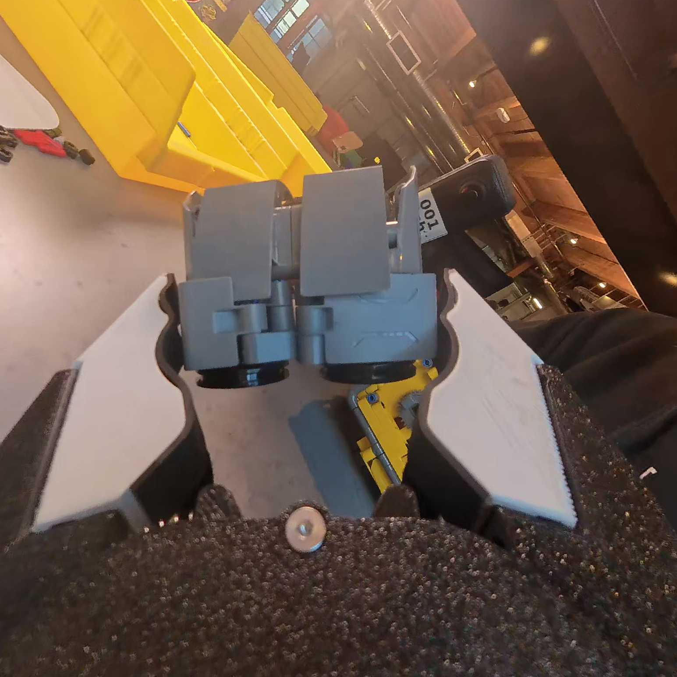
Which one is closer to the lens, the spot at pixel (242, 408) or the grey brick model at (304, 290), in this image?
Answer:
The grey brick model at (304, 290).
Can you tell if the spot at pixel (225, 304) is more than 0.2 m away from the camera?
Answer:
No.
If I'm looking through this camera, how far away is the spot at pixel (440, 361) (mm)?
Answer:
~108 mm.
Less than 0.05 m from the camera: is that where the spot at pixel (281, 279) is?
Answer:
No.
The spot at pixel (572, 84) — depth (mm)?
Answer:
~3226 mm.
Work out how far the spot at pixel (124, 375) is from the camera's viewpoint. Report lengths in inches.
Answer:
~3.2 in.
